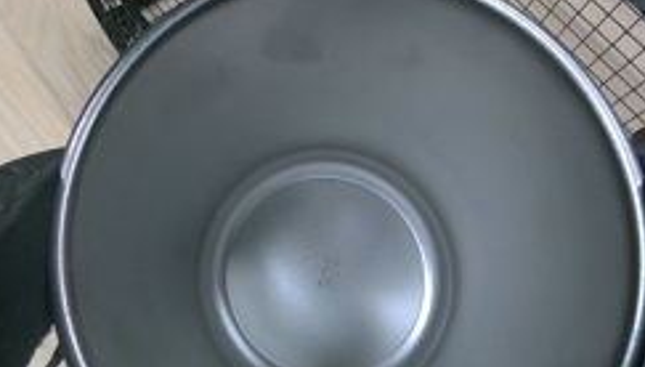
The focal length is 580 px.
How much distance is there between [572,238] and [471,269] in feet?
0.068

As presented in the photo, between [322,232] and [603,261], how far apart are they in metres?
0.050

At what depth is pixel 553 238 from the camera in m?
0.096

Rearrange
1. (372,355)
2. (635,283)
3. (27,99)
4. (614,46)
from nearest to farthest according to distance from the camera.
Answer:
(635,283)
(372,355)
(27,99)
(614,46)

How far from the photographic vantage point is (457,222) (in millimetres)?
111

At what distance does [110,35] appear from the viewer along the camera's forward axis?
1.189 feet

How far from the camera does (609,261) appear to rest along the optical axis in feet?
0.289

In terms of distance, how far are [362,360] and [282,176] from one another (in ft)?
0.125

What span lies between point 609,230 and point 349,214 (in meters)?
0.048

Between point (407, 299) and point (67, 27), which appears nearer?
point (407, 299)

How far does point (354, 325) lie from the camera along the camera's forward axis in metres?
0.113

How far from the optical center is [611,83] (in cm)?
40.4

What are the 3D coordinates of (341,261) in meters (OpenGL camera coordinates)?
(0.003, -0.015, -0.116)

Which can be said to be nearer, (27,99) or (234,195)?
(234,195)

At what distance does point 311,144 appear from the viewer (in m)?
0.116

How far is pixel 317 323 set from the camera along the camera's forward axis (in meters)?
0.113

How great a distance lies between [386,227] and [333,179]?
0.014 m

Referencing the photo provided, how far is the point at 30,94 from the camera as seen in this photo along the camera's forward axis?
352mm

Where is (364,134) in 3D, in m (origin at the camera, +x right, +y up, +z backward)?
(0.008, 0.010, -0.114)

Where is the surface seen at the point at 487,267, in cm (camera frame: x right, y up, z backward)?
(2.9, -1.5, -10.6)

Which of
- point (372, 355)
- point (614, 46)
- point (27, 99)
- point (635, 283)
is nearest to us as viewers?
point (635, 283)

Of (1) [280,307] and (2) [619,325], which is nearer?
(2) [619,325]

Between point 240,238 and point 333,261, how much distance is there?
0.019 metres
